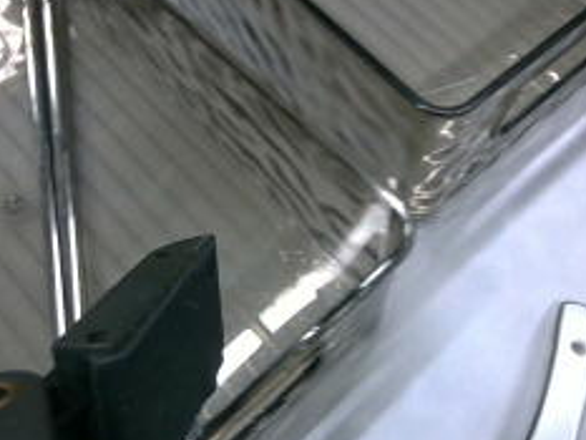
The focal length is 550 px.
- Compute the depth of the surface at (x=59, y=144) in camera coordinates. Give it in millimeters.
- It's 234 mm away.
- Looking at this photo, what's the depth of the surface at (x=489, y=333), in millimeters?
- Looks like 192 mm.
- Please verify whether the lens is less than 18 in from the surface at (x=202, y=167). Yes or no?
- Yes.
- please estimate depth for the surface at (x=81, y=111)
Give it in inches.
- It's 10 in away.
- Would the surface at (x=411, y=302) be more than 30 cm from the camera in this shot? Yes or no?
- No.
